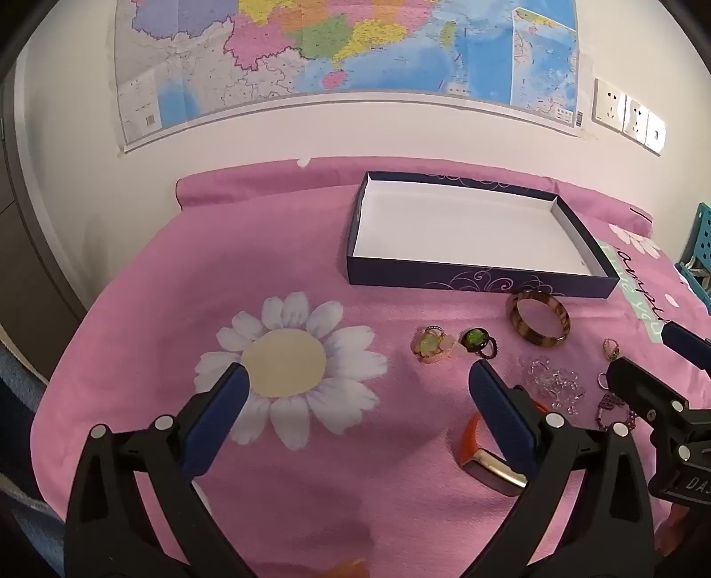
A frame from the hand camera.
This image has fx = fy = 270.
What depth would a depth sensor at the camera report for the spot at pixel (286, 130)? 38.6 cm
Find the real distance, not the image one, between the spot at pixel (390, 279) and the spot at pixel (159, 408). 21.8 cm
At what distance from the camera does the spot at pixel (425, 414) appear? 15.3 cm
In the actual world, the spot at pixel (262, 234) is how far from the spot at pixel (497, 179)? 36.4 cm
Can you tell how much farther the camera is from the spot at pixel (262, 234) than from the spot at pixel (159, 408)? 16.1 cm
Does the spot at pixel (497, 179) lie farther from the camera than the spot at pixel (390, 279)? yes
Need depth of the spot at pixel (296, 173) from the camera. 40.8 cm
